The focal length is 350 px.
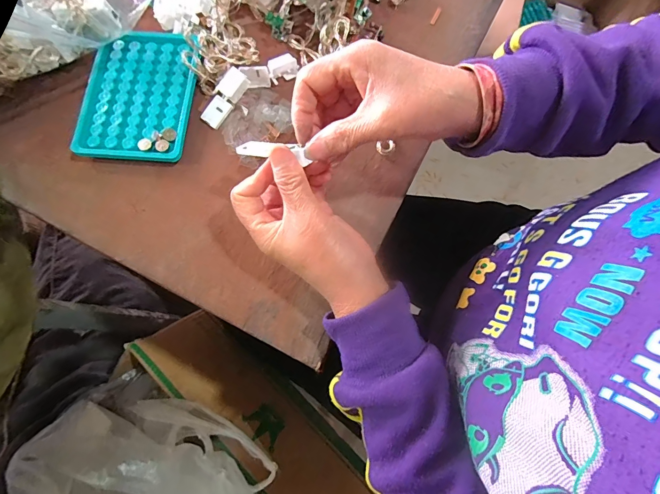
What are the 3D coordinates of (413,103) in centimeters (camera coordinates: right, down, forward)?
(5.0, -8.6, 21.0)

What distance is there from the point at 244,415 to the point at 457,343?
1.188ft

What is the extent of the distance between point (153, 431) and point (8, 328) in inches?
7.88

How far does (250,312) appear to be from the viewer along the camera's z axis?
11.38 inches

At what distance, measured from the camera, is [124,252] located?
298 mm

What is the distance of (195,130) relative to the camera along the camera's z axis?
32.9cm

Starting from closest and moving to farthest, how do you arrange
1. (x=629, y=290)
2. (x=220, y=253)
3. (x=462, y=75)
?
1. (x=629, y=290)
2. (x=462, y=75)
3. (x=220, y=253)

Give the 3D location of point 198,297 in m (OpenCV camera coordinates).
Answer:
(-0.109, 0.042, 0.291)

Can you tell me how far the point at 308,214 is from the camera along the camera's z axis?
23.6 cm

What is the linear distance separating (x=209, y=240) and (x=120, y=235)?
75 millimetres

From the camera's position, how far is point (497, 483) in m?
0.193

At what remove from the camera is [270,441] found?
19.95 inches

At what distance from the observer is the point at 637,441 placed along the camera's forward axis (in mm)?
138

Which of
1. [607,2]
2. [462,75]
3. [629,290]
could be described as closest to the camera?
[629,290]

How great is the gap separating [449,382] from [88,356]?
718 millimetres

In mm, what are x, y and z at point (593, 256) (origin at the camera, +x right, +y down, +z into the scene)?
(157, 5, 211)

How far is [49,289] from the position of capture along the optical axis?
0.719 metres

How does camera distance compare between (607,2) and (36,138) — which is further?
(607,2)

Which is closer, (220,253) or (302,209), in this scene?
(302,209)

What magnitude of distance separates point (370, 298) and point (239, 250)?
124mm

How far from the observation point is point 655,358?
163 mm

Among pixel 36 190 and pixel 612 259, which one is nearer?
pixel 612 259

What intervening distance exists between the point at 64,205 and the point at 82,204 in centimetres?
1.6
